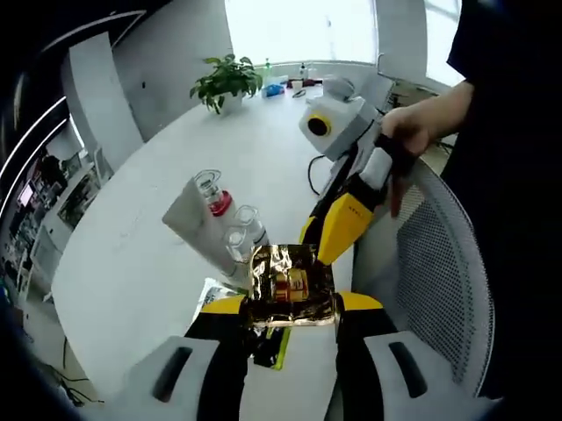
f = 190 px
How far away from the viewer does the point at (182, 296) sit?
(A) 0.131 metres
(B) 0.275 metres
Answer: B
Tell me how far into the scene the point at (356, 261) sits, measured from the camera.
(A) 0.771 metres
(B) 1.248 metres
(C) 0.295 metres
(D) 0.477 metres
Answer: C
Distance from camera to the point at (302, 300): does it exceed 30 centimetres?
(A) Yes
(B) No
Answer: B
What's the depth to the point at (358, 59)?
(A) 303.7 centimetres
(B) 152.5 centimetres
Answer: B
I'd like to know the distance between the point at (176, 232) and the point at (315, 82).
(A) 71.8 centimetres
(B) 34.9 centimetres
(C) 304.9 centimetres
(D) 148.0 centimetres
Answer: D
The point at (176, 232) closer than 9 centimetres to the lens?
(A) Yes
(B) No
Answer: B
